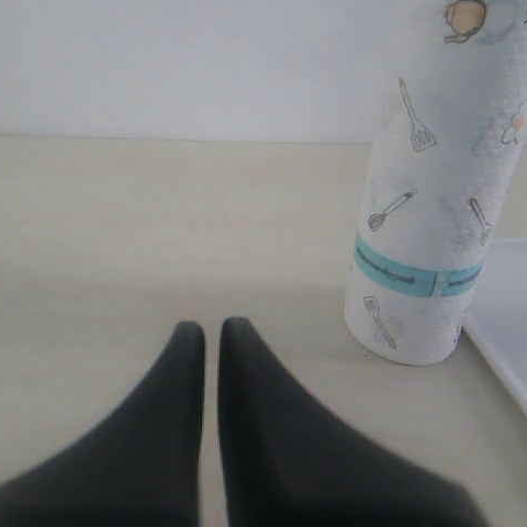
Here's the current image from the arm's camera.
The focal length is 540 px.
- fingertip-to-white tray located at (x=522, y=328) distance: 34.6 centimeters
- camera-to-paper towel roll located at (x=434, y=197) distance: 30.0 centimeters
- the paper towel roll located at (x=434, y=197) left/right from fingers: right by 12.1 centimeters
